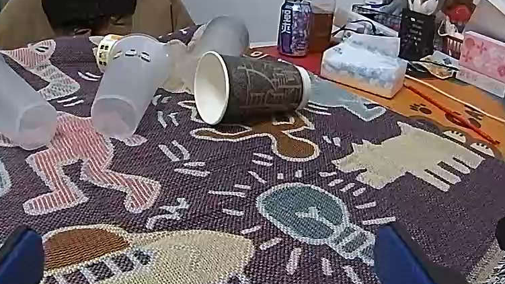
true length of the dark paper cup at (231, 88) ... 151 mm
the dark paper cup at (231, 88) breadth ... 79 mm
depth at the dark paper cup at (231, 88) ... 473 mm
